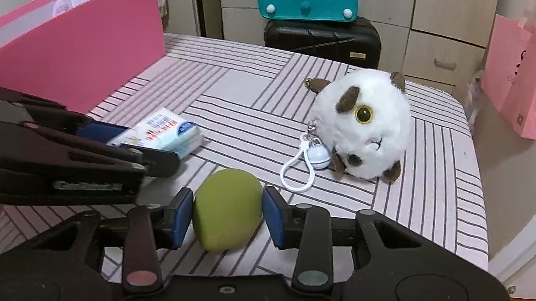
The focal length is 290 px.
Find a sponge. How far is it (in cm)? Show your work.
Position in the image: (228, 201)
Edge pixels: (226, 249), (228, 168)
Apparent size = √((228 − 226)² + (249 − 168)²) = 81 px
Physical size ≈ 4.1 cm
Distance from the camera = focal length × physical size ÷ apparent size = 290 × 4.1 ÷ 81 = 14.7 cm
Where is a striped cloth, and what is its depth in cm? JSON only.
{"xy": [247, 98], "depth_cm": 28.0}
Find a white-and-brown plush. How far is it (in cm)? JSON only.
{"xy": [362, 112], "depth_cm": 15.8}
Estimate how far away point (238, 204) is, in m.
0.14
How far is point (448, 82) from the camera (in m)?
0.87
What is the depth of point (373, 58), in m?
0.74
